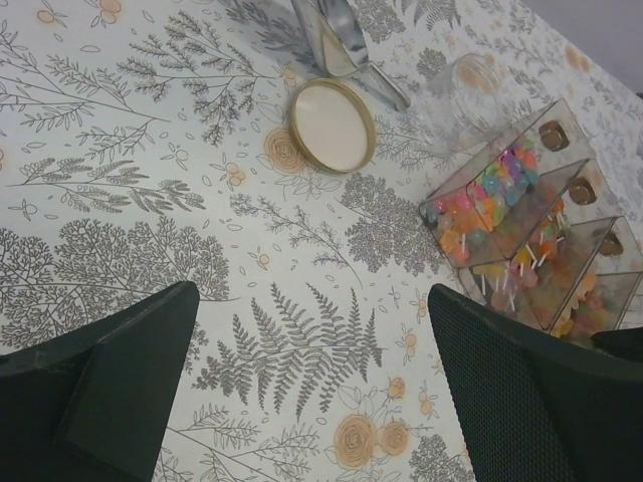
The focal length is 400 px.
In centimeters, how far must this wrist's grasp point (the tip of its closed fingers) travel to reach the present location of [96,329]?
7.4

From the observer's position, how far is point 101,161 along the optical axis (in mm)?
250

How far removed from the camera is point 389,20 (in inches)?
16.35

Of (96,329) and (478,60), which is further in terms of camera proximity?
(478,60)

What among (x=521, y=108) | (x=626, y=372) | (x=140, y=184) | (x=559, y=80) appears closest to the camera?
(x=626, y=372)

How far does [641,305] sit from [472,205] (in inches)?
15.66

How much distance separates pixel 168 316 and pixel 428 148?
354 millimetres

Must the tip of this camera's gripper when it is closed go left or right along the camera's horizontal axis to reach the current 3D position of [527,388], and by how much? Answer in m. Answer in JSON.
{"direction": "right", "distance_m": 0.046}

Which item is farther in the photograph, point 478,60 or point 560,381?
point 478,60

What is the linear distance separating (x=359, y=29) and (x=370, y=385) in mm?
306

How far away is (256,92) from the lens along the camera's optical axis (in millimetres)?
317

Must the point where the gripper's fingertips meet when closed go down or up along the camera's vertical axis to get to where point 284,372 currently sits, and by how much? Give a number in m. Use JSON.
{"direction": "down", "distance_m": 0.075}

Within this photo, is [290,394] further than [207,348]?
Yes

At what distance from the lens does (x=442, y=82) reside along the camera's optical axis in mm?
443

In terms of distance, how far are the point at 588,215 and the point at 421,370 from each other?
0.31 metres

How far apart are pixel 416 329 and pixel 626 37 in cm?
66.2

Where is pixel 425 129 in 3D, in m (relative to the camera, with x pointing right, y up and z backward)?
(0.118, 0.122, -0.414)

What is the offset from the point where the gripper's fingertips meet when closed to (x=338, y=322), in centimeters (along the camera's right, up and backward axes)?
(2.1, -4.5, -16.9)

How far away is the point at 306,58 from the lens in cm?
34.9

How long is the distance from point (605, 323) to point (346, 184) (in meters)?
0.34

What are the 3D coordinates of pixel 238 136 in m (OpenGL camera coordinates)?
(-0.057, 0.083, -0.302)

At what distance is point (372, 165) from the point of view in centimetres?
36.7

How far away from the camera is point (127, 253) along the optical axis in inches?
9.76

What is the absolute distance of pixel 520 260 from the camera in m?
0.44

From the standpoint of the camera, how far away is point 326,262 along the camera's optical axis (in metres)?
0.32

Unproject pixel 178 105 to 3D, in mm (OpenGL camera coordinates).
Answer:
(-97, 100, -282)

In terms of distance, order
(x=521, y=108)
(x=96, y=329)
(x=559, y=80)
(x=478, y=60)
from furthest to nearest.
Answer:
(x=559, y=80)
(x=521, y=108)
(x=478, y=60)
(x=96, y=329)
